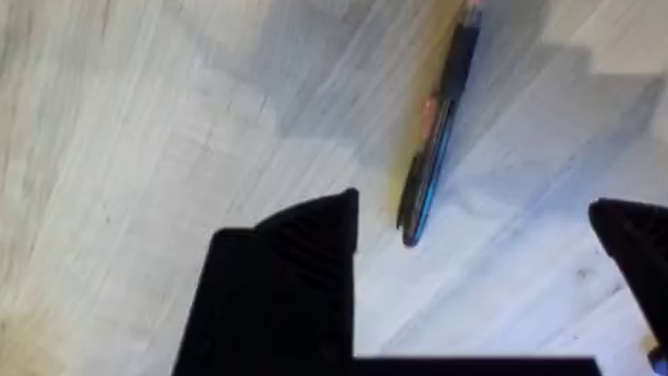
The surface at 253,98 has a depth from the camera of 25.9 cm.
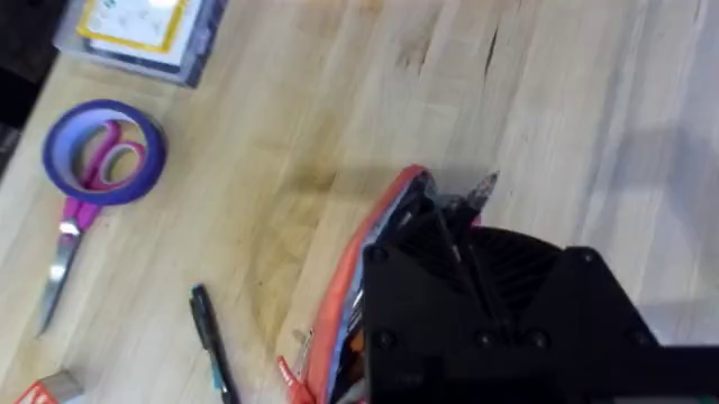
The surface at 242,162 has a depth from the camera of 39.0 cm.
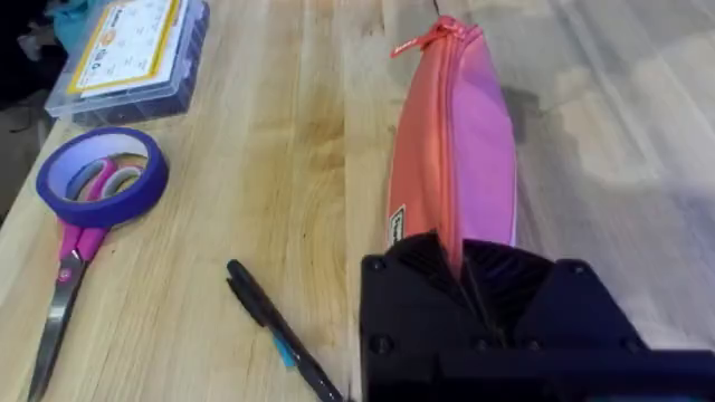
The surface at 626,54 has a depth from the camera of 36.3 cm.
